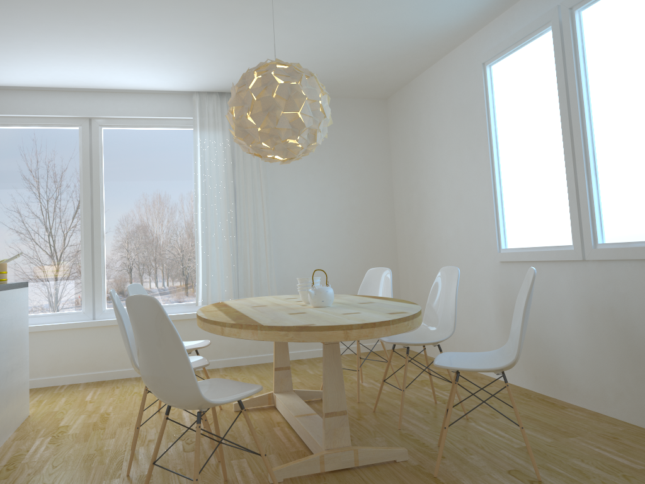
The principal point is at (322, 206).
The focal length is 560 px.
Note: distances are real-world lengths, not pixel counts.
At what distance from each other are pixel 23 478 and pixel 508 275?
3.26 m

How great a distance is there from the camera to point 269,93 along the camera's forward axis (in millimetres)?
3123

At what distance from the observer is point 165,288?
5410 millimetres

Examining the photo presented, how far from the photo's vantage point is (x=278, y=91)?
3.12 meters

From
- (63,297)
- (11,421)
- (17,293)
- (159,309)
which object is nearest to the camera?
(159,309)

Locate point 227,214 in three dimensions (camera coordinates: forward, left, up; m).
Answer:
(5.44, 0.93, -0.08)

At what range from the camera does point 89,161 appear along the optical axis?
17.4ft

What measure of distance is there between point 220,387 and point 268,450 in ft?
2.37

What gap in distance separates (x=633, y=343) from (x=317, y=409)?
1.95m

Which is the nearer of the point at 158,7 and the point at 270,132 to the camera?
the point at 270,132

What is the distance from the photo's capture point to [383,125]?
20.1 feet

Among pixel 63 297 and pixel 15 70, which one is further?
pixel 63 297

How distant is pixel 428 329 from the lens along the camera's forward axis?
12.0 ft

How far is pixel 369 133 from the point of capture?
6071 millimetres

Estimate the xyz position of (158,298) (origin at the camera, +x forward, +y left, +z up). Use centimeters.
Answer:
(538, 158, -88)

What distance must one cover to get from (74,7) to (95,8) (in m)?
0.13

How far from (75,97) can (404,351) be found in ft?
13.4

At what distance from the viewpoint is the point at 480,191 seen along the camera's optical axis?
14.5 ft

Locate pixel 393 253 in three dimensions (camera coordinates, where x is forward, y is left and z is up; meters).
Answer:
(6.00, -0.76, -0.50)

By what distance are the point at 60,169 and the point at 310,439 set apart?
3.73 meters

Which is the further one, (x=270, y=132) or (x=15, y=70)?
(x=15, y=70)

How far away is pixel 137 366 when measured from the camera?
109 inches

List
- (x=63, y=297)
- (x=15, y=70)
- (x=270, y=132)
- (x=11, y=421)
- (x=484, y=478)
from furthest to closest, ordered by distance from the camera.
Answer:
(x=63, y=297)
(x=15, y=70)
(x=11, y=421)
(x=270, y=132)
(x=484, y=478)
